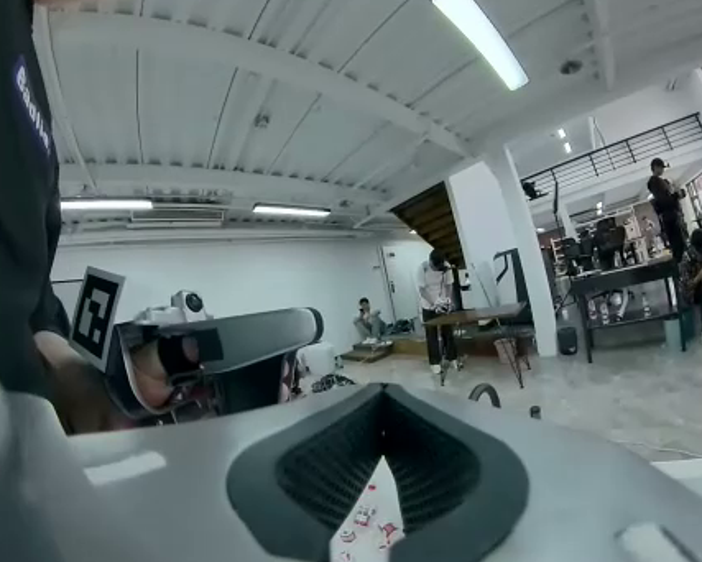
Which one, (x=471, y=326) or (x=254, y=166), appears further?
(x=471, y=326)

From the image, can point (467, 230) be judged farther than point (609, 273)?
Yes

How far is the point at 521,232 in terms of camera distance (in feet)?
7.991

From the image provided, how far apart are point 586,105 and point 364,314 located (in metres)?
4.853

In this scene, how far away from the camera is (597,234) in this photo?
2.264m

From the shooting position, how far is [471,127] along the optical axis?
8.154 ft

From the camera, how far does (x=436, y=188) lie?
3853 millimetres

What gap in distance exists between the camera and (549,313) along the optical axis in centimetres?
226.3

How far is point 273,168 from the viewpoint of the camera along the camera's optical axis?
2945 millimetres

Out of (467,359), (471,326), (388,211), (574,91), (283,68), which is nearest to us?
(283,68)

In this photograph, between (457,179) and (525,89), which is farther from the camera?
(457,179)

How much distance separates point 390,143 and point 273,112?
4.762 feet

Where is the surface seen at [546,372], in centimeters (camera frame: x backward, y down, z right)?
(-196.3, 96.8, 192.0)

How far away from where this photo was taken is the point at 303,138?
2456 mm

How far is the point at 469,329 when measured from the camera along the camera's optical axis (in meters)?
3.506

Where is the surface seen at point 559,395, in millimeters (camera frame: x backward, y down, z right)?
(-1527, 995, 1673)

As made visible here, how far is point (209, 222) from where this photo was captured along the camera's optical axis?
3.515 metres

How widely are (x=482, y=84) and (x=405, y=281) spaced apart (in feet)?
13.489

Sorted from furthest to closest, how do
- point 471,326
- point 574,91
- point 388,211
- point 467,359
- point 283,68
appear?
point 388,211, point 471,326, point 467,359, point 574,91, point 283,68

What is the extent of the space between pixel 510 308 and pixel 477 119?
7.318 feet

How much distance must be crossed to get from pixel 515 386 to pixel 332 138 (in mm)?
3212

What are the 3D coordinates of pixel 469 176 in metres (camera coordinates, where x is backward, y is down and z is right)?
(-3.482, -1.689, 1.879)

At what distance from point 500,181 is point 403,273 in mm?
3116
